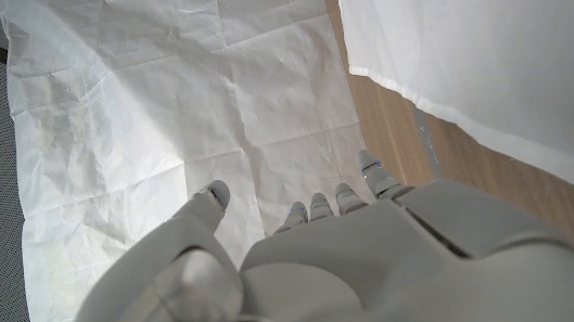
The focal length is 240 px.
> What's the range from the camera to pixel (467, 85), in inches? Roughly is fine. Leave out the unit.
6
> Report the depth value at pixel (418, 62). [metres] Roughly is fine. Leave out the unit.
0.21
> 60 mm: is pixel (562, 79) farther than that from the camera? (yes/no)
yes
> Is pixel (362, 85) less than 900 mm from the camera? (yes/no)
yes
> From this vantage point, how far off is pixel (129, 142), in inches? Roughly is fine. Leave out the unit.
20
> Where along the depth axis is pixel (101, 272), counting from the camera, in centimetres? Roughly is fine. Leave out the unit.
52
